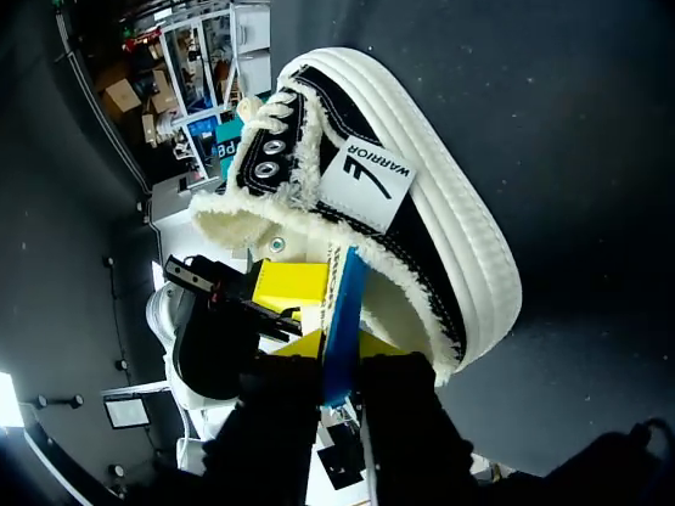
Measured from the camera's view, what's the offset of the white label at (367, 180) from the shoe at (335, 147) in left/right, up/down and forward/back?
=> 1.3 cm right, then 2.0 cm down, then 1.7 cm back.
Is the white label too wide to fit in a gripper that opens to 8 cm?
=> No.
